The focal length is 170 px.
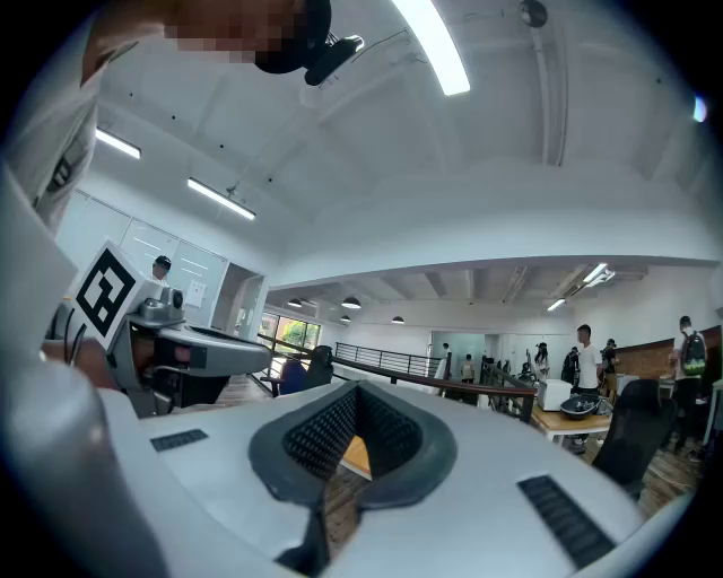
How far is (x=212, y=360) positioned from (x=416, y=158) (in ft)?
9.445

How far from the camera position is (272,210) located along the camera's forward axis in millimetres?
3143

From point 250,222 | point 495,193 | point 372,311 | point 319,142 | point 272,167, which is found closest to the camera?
point 495,193

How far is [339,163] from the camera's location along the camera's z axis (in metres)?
2.208

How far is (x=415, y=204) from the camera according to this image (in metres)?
2.102

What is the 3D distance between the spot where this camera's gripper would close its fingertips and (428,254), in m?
1.880

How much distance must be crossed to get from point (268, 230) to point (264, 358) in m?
4.242

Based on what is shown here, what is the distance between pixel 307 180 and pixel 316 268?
1.543m

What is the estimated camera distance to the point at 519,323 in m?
4.532

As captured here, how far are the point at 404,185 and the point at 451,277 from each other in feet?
11.519

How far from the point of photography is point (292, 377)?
1.856 metres

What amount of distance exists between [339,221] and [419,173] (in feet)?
5.118

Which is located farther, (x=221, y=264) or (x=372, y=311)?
(x=372, y=311)

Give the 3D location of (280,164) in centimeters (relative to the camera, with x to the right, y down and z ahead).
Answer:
(-129.3, -209.2, 218.8)

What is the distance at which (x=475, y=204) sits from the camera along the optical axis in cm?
161.6

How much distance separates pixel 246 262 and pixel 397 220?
10.088 ft

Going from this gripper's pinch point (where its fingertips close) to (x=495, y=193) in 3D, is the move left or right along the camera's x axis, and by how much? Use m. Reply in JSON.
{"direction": "right", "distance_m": 1.556}

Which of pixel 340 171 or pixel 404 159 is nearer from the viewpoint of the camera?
pixel 404 159

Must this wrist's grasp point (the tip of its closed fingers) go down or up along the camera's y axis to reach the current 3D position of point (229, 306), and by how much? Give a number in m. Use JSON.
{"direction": "down", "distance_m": 0.299}

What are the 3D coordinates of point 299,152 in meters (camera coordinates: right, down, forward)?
(-0.915, -2.112, 2.025)

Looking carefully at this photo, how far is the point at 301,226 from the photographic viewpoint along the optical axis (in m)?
3.618

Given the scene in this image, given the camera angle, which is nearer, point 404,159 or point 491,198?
point 491,198

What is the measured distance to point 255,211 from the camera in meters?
3.134

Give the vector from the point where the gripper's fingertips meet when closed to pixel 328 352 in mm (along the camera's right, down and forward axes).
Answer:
(-283, 456, 1321)

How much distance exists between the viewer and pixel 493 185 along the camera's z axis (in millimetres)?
1529

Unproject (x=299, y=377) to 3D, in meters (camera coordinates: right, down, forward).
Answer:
(-0.748, 1.013, 1.888)

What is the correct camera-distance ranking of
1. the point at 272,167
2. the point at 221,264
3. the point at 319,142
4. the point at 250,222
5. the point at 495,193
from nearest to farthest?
the point at 495,193 → the point at 319,142 → the point at 272,167 → the point at 221,264 → the point at 250,222
